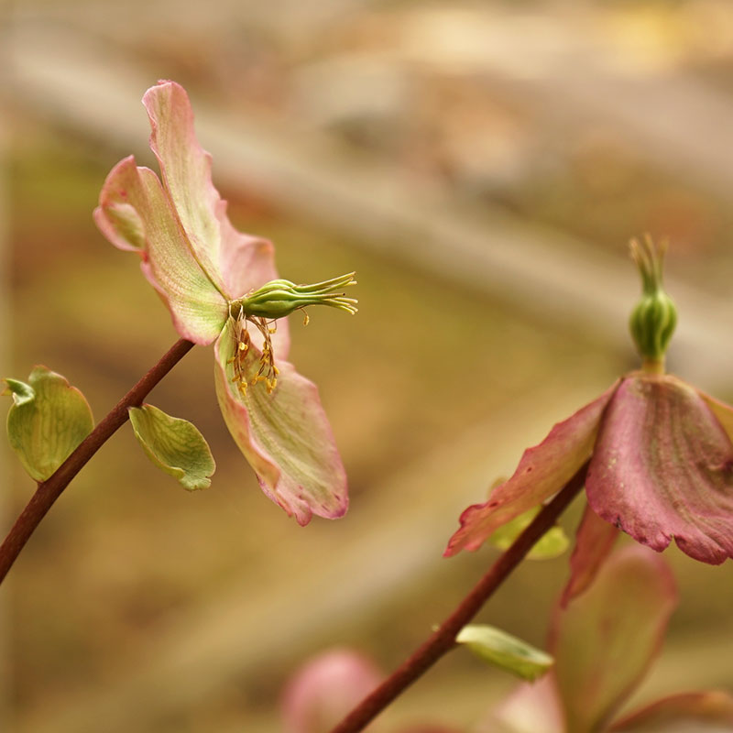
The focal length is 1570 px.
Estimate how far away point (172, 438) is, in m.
0.222
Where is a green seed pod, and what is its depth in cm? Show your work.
Pixel: (294, 298)
Endpoints: (229, 307), (355, 283)
Size in the image = sqrt((355 - 229)**2 + (307 - 283)**2) = 128 px
Real size ~ 1.8 cm
Distance = focal length * real size / size in the image = 1570 * 1.8 / 128 = 22.1 cm
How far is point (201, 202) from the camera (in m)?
0.236
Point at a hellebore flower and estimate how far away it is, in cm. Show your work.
Pixel: (230, 309)
Endpoints: (146, 92), (333, 518)
Size in the image = sqrt((333 - 146)**2 + (518 - 92)**2) = 465 px
Real size ~ 6.8 cm
Distance = focal length * real size / size in the image = 1570 * 6.8 / 465 = 23.0 cm
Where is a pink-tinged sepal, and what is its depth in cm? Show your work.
Pixel: (280, 430)
Endpoints: (222, 333), (332, 518)
Size in the image = sqrt((332 - 222)**2 + (518 - 333)**2) = 215 px
Real size ~ 3.2 cm
Distance = focal length * real size / size in the image = 1570 * 3.2 / 215 = 23.4 cm
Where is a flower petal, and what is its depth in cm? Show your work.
Pixel: (202, 197)
Endpoints: (152, 87), (246, 292)
Size in the image = sqrt((246 - 152)**2 + (292 - 87)**2) = 226 px
Real size ~ 3.3 cm
Distance = focal length * real size / size in the image = 1570 * 3.3 / 226 = 22.9 cm
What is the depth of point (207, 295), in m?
0.229
